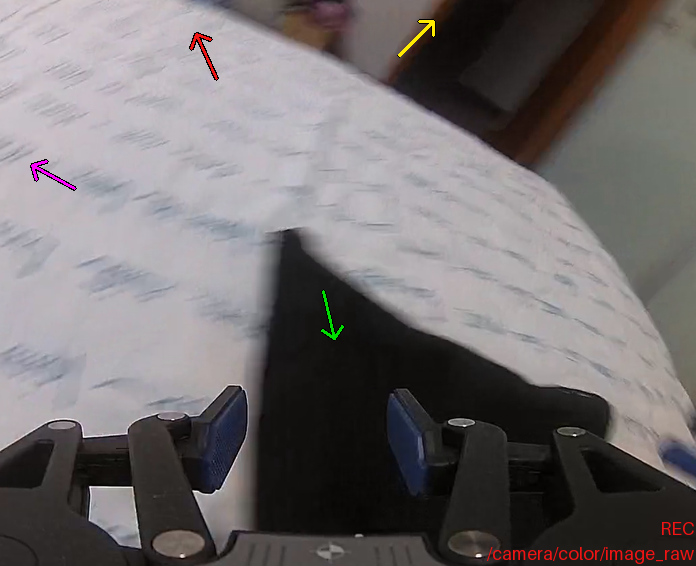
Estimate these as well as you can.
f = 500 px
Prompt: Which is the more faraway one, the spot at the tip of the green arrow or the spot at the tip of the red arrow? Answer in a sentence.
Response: My answer is the spot at the tip of the red arrow.

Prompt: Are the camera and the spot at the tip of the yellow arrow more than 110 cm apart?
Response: yes

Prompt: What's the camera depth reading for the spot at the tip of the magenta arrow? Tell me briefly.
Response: Estimated at 25.0 cm.

